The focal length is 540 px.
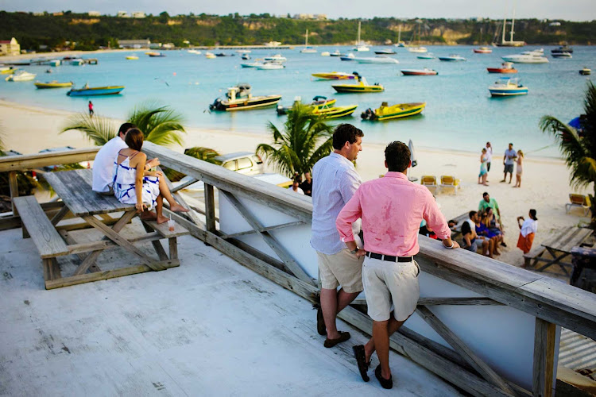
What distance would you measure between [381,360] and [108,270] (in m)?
2.88

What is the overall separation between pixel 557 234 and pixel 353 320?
31.9 ft

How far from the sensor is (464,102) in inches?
2344

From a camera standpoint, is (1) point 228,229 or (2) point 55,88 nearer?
(1) point 228,229

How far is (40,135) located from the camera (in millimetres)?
35188

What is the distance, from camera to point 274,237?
477 cm

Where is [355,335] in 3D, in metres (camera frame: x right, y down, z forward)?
(0.41, 0.98, 3.87)

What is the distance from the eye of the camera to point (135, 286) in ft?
15.7

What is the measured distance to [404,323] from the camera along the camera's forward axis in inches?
146

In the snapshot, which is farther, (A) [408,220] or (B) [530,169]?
(B) [530,169]

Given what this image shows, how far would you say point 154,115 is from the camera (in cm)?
1288

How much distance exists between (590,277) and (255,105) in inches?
1784

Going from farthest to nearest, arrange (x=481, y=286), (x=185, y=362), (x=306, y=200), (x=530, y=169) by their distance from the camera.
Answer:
(x=530, y=169)
(x=306, y=200)
(x=185, y=362)
(x=481, y=286)

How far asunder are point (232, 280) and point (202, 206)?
4.36 metres

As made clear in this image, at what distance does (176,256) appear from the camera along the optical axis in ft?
17.0

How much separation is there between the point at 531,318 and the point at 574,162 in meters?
11.8

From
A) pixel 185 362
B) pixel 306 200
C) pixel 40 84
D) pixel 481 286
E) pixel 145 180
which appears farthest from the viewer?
pixel 40 84

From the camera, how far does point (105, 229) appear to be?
4.89 m

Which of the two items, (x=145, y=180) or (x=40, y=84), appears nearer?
(x=145, y=180)

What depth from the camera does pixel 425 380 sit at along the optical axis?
10.8 feet

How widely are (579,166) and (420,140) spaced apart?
2512cm

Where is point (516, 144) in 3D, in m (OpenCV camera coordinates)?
(14.85, -3.69, 36.81)

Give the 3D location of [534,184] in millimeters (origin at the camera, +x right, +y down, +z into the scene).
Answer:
(9468, -557, 21734)
